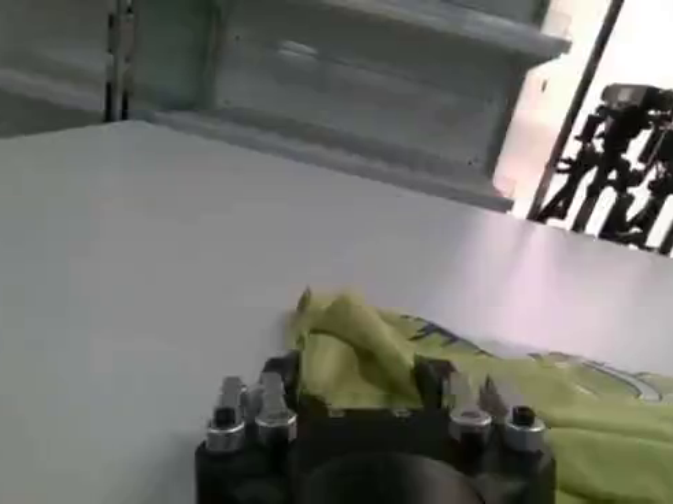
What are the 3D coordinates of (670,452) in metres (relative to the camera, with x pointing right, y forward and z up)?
(0.133, 0.178, -0.080)

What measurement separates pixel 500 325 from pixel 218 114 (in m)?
1.166

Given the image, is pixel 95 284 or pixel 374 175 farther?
pixel 374 175

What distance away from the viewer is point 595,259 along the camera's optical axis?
0.553 metres

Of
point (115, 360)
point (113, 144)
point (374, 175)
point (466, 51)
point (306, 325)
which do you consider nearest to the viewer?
point (115, 360)

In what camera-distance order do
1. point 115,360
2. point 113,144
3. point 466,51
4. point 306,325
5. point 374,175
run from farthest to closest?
1. point 466,51
2. point 374,175
3. point 113,144
4. point 306,325
5. point 115,360

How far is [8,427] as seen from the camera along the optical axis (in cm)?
16.1

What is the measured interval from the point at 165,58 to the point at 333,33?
49.3 cm

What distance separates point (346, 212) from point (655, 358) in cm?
30.6

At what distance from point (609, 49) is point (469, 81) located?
1.615ft

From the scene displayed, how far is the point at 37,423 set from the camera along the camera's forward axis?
165mm

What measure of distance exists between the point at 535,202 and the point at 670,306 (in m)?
0.574

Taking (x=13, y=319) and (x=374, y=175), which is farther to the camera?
(x=374, y=175)

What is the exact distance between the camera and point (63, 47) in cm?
144.3

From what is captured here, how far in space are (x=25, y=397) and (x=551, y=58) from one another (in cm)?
113.8

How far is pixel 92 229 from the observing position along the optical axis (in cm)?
32.4

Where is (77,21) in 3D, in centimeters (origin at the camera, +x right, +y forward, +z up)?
(-81.4, 141.2, 72.5)

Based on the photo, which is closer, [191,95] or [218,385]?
[218,385]

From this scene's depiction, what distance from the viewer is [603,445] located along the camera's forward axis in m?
0.179

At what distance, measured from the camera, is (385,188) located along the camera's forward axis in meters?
0.649

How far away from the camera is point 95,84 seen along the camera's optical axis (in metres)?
1.273

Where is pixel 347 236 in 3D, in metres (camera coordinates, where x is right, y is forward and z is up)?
(0.010, 0.429, 0.015)

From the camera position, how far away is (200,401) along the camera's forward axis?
0.194 metres
